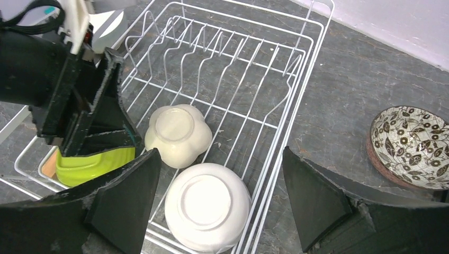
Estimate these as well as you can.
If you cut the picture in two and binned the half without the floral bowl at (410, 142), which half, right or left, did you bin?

left

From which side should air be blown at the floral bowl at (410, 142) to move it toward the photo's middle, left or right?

right

